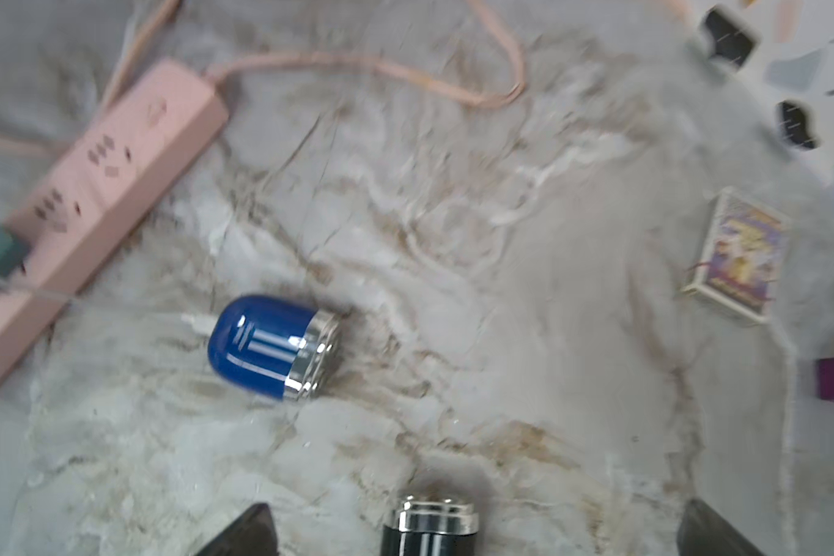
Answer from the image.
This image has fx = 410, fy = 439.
<question>Need to align with the black shaver at 432,525: what's my horizontal and vertical correction, in millimeters? Reply in plain English.</question>
<answer>Jog 27 mm to the left and 129 mm down.</answer>
<question>Is the pale power strip at 106,196 on the left or right of the gripper as seen in the photo? Reply in plain English.</question>
<answer>Left, as far as I can tell.</answer>
<question>Give the vertical distance between the gripper's pointing direction and the pale power strip at 106,196 in the hand-mounted camera view. Report lengths in millimeters. Reply in plain English.</question>
<answer>Approximately 23 mm up.</answer>
<question>How far must the jaws travel forward to reach the level of the black shaver at 432,525, in millimeters? Reply in plain English.</question>
<answer>91 mm or so.</answer>
